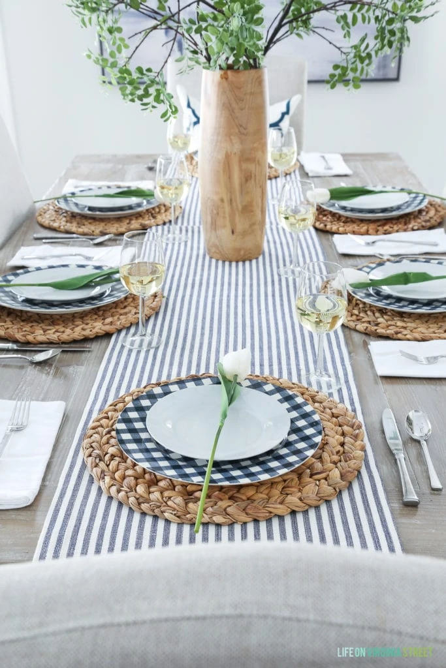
| camera proximity the wine glass seen at column 321, row 312 vs the woven water hyacinth placemat seen at column 228, row 498 | woven water hyacinth placemat |
| range the white dinner plate seen at column 203, row 418 to the tall wood vase seen at column 233, row 162 (feet) | 3 |
| the point at column 403, row 218 compared to the tall wood vase seen at column 233, row 162, nearer | tall wood vase seen at column 233, row 162 |
| viewer distance to the navy and white gingham plate seen at column 221, row 471 (feet) | 5 |
| depth reading for the white dinner plate seen at column 203, row 418 (feet) | 5 |
| distance from camera to the point at column 145, row 469 (feet) | 5 |
